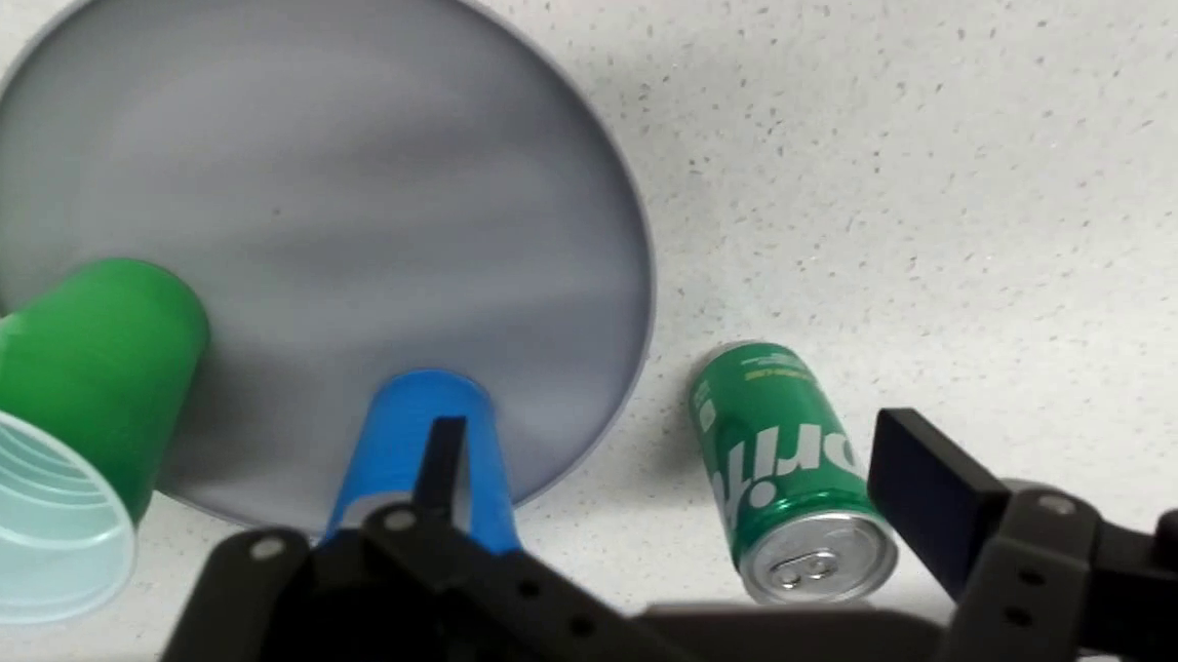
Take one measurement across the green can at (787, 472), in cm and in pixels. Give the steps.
Actual span ≈ 5.2 cm
Edges: (718, 505), (850, 444)
Span in the image = √((850 − 718)² + (505 − 444)²) = 145 px
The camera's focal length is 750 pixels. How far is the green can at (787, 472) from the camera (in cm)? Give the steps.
Distance = focal length × actual span ÷ span in the image = 750 × 5.2 ÷ 145 = 26.9 cm
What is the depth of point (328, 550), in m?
0.117
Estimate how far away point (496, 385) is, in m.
0.335
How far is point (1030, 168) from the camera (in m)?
0.286
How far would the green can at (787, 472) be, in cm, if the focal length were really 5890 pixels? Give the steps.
Distance = focal length × actual span ÷ span in the image = 5890 × 5.2 ÷ 145 = 211.2 cm
